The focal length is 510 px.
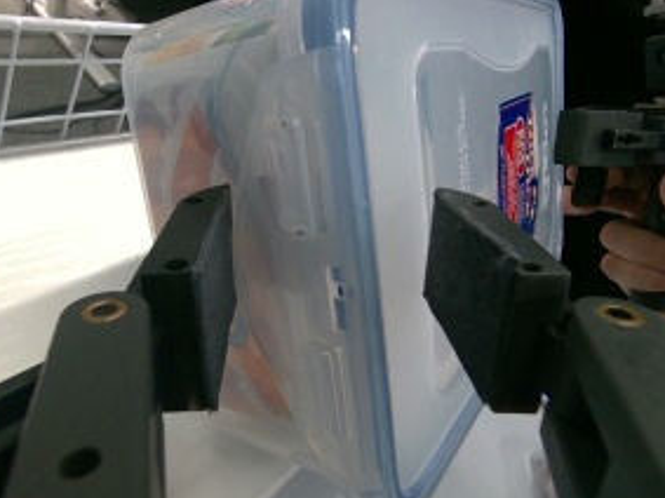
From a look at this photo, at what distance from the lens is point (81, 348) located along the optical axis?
0.215 feet

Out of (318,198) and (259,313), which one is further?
(259,313)

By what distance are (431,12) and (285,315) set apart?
0.10m

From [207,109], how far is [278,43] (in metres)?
0.04

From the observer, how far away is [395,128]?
13.2 centimetres

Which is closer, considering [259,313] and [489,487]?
[259,313]

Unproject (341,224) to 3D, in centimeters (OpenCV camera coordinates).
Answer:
(0.2, -0.5, 10.9)

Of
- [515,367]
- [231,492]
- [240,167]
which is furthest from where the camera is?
[231,492]

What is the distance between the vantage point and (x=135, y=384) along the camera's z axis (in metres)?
0.06

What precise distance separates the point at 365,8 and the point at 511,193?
0.421ft

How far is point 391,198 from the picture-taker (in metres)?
0.13

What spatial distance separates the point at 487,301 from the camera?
0.299 feet

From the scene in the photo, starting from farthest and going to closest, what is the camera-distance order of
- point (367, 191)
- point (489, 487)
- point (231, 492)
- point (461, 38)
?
point (489, 487)
point (231, 492)
point (461, 38)
point (367, 191)

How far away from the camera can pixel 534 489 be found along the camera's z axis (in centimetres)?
50.5

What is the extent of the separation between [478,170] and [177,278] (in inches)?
5.39

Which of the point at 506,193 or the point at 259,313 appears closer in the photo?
the point at 259,313

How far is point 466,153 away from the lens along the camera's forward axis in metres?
0.18

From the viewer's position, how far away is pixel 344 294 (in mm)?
116

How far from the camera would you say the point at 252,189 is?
128 mm

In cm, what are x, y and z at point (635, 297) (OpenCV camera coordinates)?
(16.8, 2.7, 29.5)

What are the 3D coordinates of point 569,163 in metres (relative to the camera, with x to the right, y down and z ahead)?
(0.101, -0.037, 0.224)

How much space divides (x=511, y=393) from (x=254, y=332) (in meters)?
0.09

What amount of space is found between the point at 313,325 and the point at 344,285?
0.060 ft
